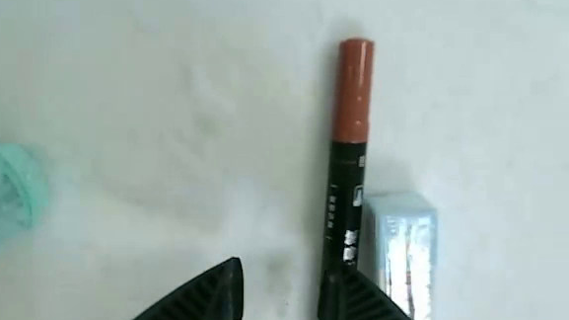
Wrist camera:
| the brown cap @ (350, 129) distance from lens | 12 centimeters |
